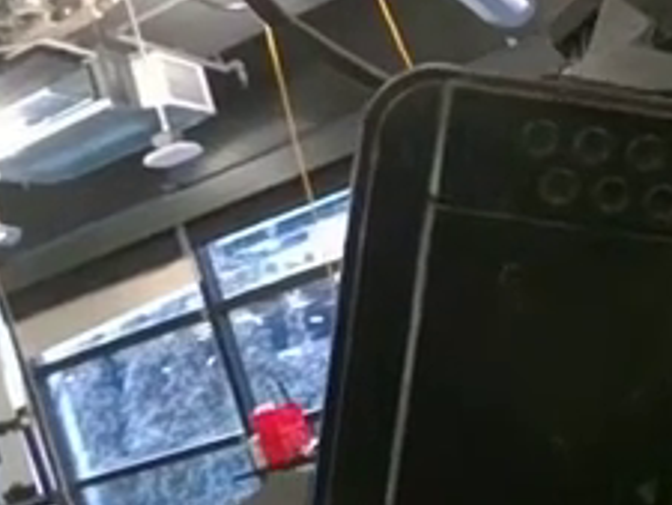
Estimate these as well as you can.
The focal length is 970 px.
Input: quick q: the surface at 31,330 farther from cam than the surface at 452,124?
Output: Yes.
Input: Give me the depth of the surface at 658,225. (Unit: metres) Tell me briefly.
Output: I'd say 0.07 m.
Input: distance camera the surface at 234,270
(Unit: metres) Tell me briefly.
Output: About 5.26 m.
